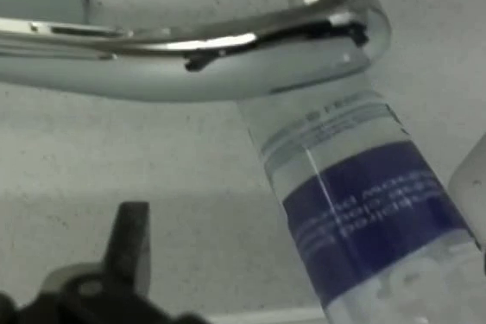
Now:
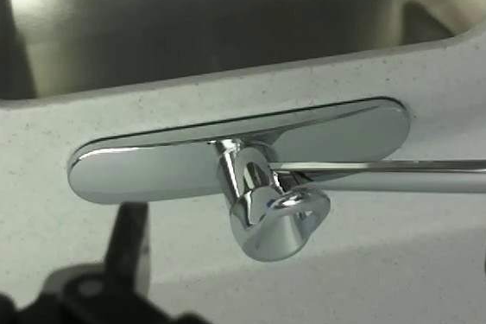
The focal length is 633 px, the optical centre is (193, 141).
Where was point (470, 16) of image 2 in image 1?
out of view
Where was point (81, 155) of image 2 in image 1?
out of view
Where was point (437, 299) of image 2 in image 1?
hidden
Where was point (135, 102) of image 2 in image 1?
out of view
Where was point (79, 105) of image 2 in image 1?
out of view
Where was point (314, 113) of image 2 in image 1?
out of view
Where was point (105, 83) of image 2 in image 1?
out of view
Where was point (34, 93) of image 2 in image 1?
out of view
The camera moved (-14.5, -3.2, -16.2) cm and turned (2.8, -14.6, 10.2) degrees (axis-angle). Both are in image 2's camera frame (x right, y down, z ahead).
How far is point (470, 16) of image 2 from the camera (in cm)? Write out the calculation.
Same point in image 1: out of view, so can't triangulate
Depth ≈ 46.7 cm
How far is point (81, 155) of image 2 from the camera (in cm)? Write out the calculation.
Same point in image 1: out of view, so can't triangulate
Depth ≈ 44.2 cm
